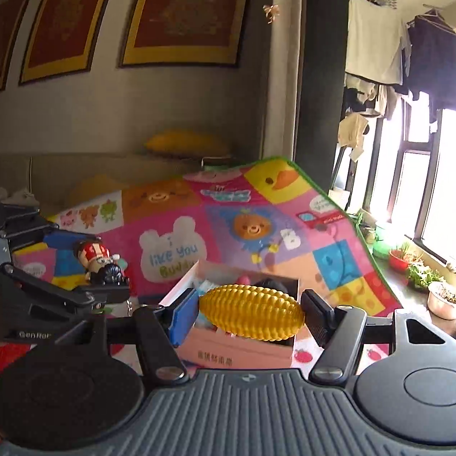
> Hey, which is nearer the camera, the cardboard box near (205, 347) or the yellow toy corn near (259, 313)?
Depth-wise, of the cardboard box near (205, 347) and the yellow toy corn near (259, 313), the nearer is the yellow toy corn.
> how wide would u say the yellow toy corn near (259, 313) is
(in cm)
The estimated width of the yellow toy corn near (259, 313) is 2.4cm.
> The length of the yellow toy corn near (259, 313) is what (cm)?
The estimated length of the yellow toy corn near (259, 313) is 5.1cm.
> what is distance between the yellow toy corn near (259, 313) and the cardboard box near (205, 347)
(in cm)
A string stretched from the yellow toy corn near (259, 313) to the cardboard box near (205, 347) would measure 25.2cm.
